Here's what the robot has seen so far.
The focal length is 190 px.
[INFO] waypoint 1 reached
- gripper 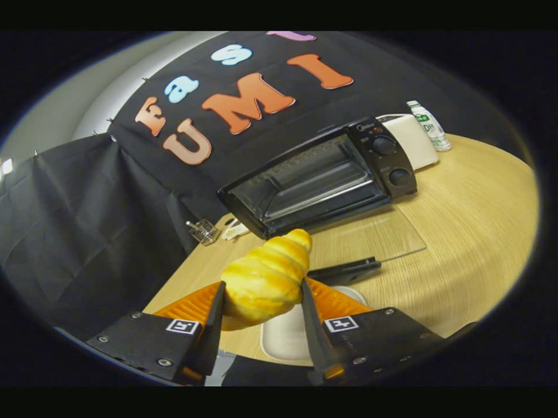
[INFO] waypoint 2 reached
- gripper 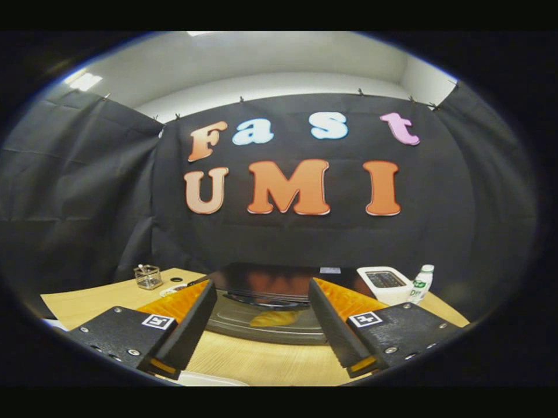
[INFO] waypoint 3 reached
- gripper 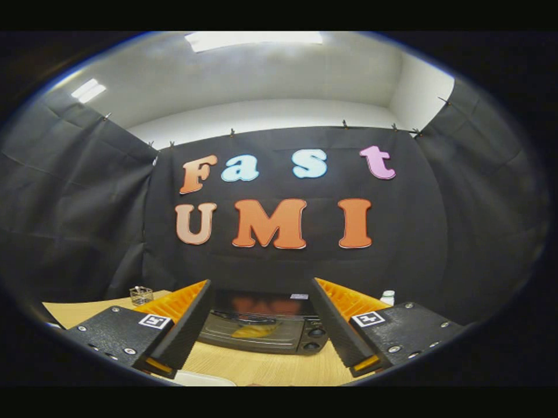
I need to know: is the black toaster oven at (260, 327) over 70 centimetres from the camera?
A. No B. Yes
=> A
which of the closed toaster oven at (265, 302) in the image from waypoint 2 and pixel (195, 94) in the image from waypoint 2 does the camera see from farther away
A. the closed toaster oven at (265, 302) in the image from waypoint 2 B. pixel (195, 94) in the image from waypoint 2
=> B
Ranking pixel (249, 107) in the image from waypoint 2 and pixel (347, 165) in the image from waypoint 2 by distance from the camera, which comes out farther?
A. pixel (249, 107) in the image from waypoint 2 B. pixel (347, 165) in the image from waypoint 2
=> A
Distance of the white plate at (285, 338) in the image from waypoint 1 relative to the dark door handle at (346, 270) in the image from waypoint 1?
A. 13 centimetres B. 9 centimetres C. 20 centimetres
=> A
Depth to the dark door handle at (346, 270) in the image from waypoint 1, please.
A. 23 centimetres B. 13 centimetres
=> A
